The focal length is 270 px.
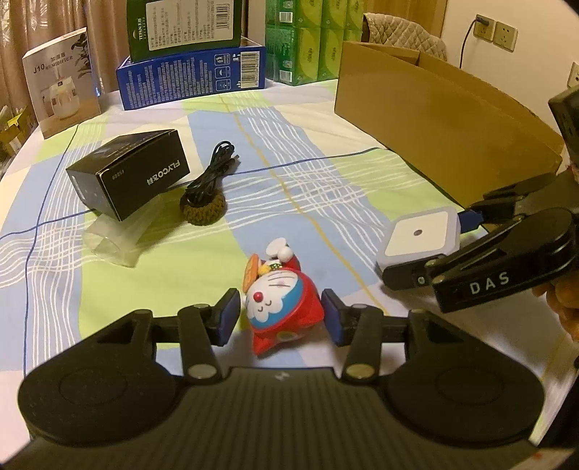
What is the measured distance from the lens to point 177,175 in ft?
0.711

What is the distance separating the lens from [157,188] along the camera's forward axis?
0.662ft

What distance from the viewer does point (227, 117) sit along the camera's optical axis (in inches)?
15.08

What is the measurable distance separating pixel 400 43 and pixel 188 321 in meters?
0.898

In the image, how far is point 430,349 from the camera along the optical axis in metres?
0.063

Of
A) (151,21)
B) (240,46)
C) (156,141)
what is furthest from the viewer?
(240,46)

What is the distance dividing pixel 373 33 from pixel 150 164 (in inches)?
27.97

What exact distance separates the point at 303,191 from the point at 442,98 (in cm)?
19.6

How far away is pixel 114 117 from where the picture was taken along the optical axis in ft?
1.283

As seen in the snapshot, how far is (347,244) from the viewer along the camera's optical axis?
0.231 m

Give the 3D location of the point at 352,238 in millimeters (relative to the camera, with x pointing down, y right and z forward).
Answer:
(8, 63, 237)

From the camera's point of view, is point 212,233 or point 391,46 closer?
point 212,233

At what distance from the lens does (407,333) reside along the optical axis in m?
0.085

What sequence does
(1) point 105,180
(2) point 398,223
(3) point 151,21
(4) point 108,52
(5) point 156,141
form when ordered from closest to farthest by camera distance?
1. (1) point 105,180
2. (5) point 156,141
3. (2) point 398,223
4. (3) point 151,21
5. (4) point 108,52

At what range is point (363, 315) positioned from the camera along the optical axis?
0.312 ft

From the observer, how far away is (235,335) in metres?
0.168

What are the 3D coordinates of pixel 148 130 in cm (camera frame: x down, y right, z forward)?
(-14.8, -20.0, 35.0)

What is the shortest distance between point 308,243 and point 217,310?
0.133 meters

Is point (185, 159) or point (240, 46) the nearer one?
point (185, 159)

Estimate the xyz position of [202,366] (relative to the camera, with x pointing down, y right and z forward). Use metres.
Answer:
(0.036, -0.021, 0.063)

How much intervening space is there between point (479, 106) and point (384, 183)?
0.148m

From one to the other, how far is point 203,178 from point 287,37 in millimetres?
391
